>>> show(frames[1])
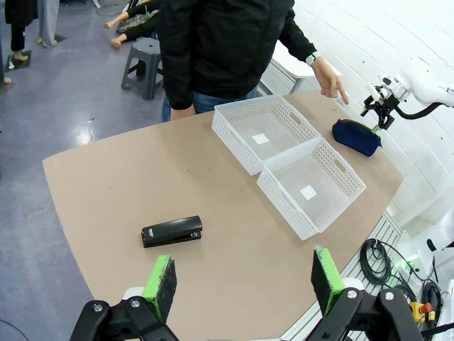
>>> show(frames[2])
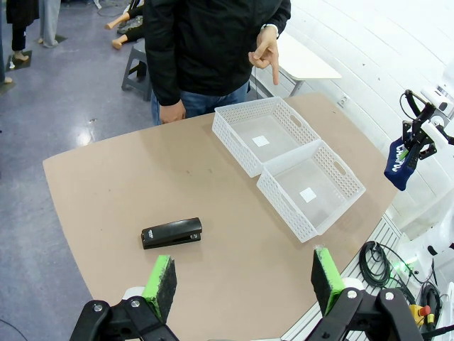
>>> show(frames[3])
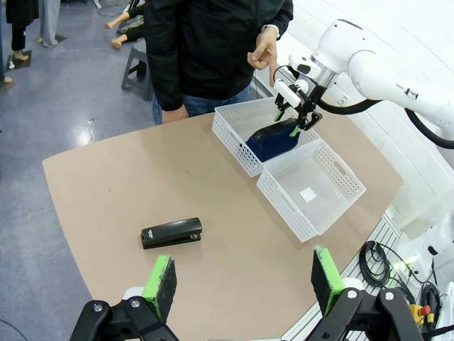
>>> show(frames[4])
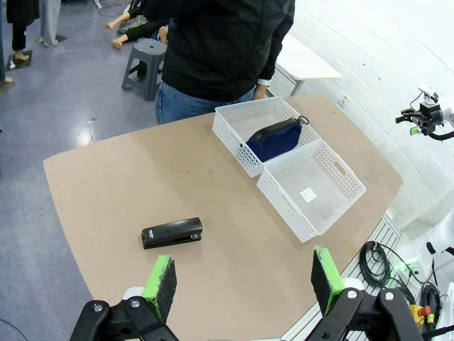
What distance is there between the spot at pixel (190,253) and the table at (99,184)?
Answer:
That's roughly 24.7 cm.
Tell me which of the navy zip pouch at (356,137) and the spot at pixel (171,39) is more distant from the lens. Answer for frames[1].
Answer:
The navy zip pouch at (356,137), by depth.
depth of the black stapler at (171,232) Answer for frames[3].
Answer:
The camera is 46.4 cm from the black stapler at (171,232).
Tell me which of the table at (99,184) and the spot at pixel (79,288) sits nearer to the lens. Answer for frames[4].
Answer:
The table at (99,184) is in front.
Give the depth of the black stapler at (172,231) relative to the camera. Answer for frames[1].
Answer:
That's 46.4 cm.
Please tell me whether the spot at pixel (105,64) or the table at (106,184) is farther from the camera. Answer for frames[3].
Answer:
The spot at pixel (105,64) is further.
